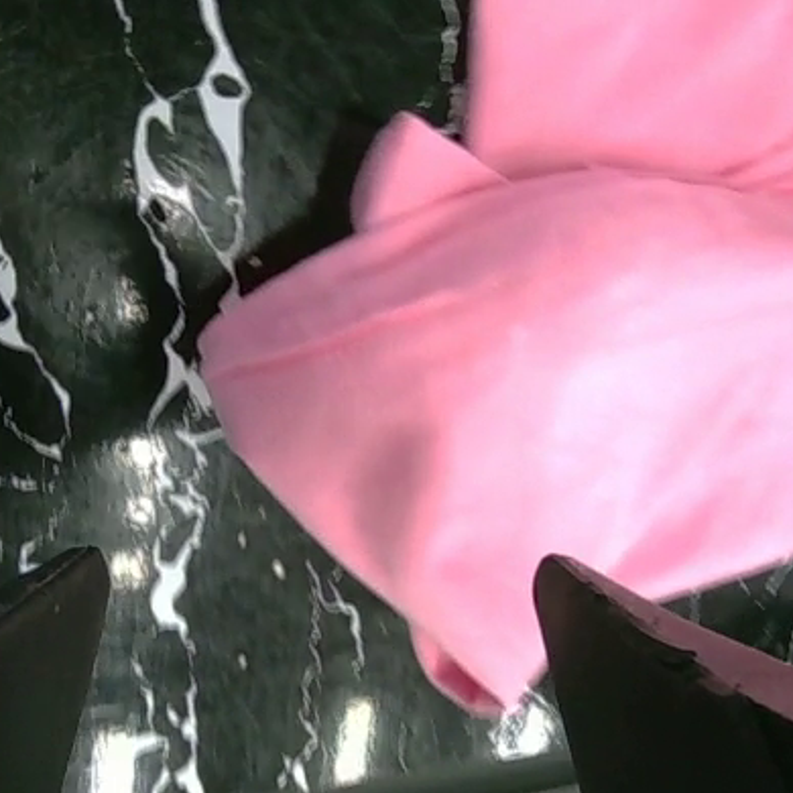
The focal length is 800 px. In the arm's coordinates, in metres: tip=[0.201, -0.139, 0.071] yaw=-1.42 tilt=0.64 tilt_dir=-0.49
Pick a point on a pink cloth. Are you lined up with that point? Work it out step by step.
Pink cloth: at (649, 334)
Going straight down, the gripper lands at: (224, 468)
Error right in the picture ~ 0.099 m
Error up in the picture ~ 0.034 m
Picture right, in the arm's axes = (cos(yaw), sin(yaw)) = (cos(-1.42), sin(-1.42)) = (0.150, -0.989)
Picture up, in the arm's axes = (-sin(yaw), cos(yaw)) = (0.989, 0.150)
Move = error right * picture right + error up * picture up = 0.099 * (0.150, -0.989) + 0.034 * (0.989, 0.150) = (0.048, -0.093) m
Goal = tip + move = (0.201, -0.139) + (0.048, -0.093) = (0.249, -0.232) m
Length of the move = sqrt(0.048**2 + (-0.093)**2) = 0.105 m
Lined up (within 0.02 m)? 0.105 >= 0.02, so no
